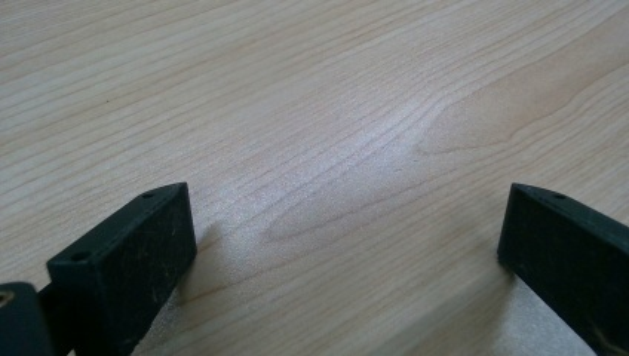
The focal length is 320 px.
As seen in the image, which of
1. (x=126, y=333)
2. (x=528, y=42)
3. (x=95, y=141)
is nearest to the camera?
(x=126, y=333)

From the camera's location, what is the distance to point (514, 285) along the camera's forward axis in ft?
0.309

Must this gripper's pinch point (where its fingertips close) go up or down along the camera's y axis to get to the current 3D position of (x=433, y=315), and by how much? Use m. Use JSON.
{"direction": "down", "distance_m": 0.031}

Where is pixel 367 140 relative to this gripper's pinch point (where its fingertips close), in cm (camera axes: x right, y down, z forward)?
(0.9, -2.1, 0.3)

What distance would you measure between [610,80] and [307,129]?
124 millimetres

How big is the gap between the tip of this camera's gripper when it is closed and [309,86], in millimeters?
47

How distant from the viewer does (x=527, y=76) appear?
13.0cm

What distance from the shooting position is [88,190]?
10.8 cm

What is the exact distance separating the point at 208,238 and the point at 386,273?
0.183ft

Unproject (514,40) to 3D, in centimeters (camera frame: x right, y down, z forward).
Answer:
(8.7, -6.0, 13.9)

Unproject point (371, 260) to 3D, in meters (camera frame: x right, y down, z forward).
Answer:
(0.017, 0.025, 0.098)

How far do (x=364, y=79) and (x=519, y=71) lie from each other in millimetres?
64

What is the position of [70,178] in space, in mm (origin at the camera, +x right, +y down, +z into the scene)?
(-84, 0, 110)

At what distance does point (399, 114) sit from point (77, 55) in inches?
5.33

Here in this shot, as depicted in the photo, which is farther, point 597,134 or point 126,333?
point 597,134

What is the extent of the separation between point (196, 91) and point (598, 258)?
0.423 ft

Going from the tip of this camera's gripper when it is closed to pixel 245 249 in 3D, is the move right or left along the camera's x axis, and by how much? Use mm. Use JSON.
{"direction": "left", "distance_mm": 31}

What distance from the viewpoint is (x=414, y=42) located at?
0.454 ft

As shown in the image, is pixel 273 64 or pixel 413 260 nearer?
pixel 413 260

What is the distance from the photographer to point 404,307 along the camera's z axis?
0.092 metres

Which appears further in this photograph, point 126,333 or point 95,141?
point 95,141

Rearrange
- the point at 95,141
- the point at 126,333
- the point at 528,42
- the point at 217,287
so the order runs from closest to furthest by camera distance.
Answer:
the point at 126,333
the point at 217,287
the point at 95,141
the point at 528,42

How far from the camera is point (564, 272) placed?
6.5 cm

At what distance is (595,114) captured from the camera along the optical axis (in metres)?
0.121

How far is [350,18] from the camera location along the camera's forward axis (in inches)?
5.71

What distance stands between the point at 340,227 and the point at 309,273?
1.7cm

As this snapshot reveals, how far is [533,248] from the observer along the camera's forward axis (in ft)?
0.242
